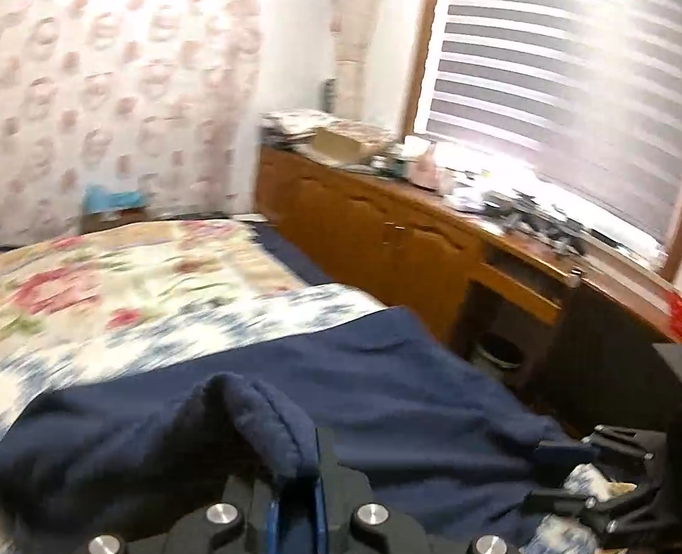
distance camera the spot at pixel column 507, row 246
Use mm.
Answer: Approximately 1228 mm.
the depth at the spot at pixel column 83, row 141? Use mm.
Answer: Approximately 1525 mm.
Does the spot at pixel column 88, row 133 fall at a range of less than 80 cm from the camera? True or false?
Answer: False.
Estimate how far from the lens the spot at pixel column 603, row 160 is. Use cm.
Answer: Approximately 128.8 cm.
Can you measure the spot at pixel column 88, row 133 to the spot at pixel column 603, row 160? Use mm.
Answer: Approximately 2351 mm.
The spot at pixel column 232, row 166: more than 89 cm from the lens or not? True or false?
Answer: True.
